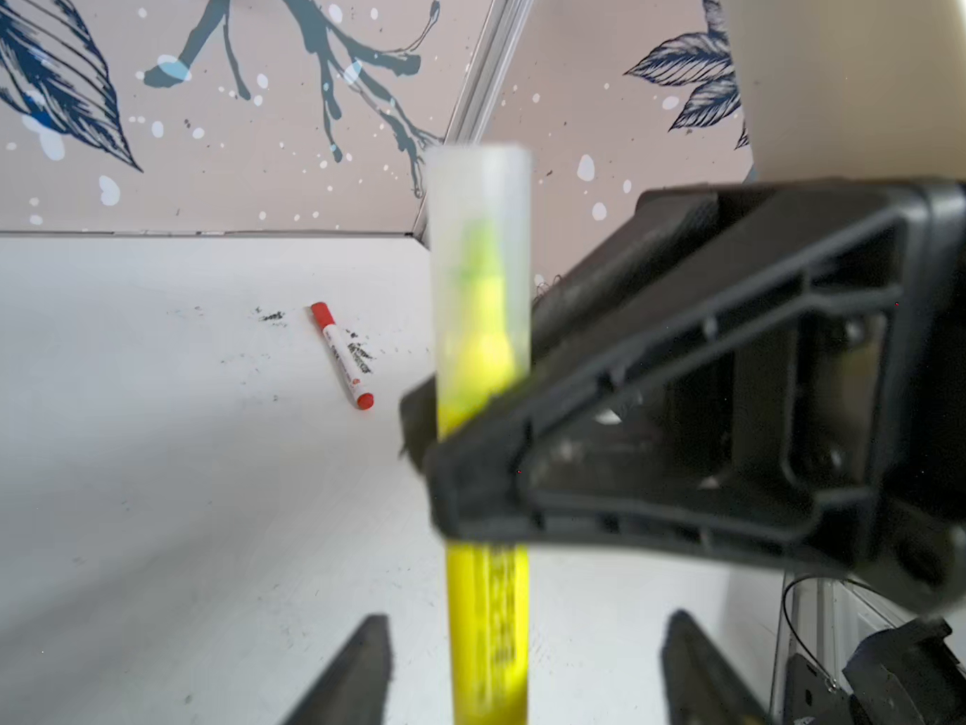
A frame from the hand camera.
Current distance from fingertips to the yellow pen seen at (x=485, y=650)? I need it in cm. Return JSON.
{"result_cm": 0.9}
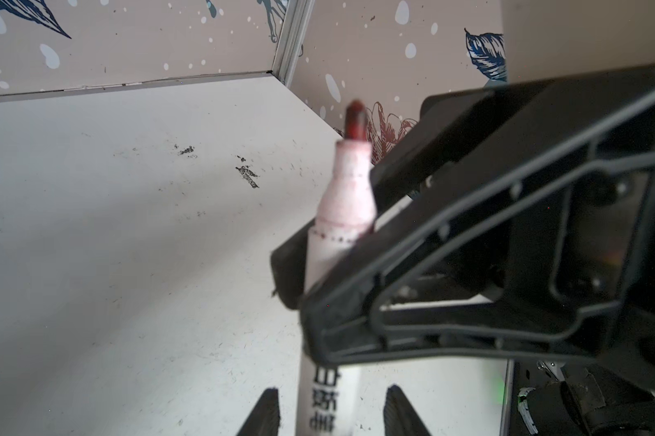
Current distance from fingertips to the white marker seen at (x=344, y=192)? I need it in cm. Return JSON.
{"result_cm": 6.8}
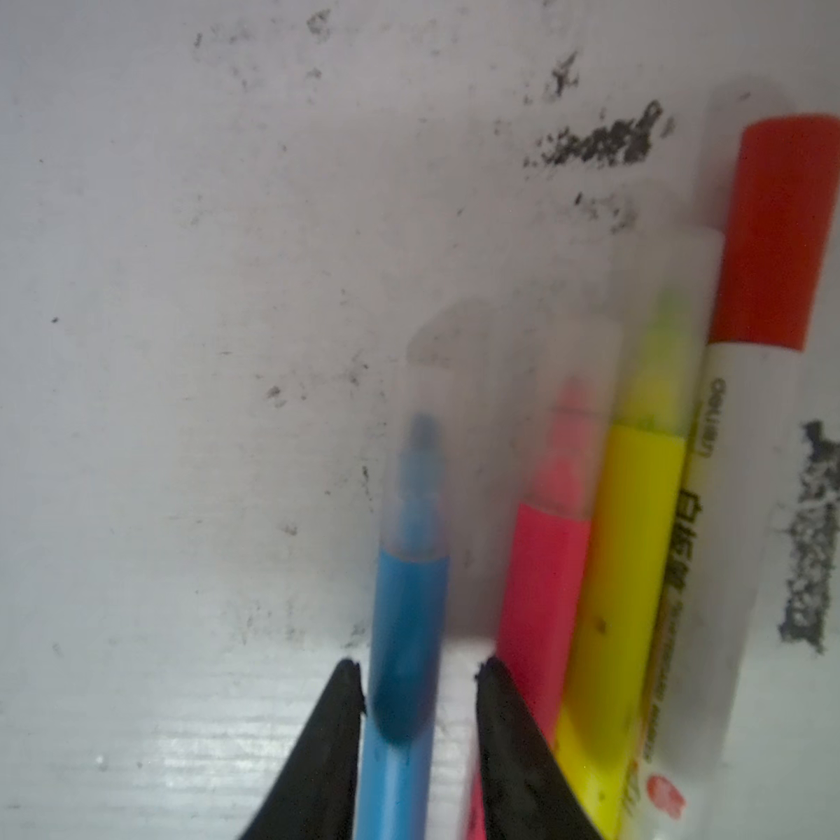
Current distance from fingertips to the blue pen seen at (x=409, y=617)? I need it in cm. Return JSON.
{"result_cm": 1.2}
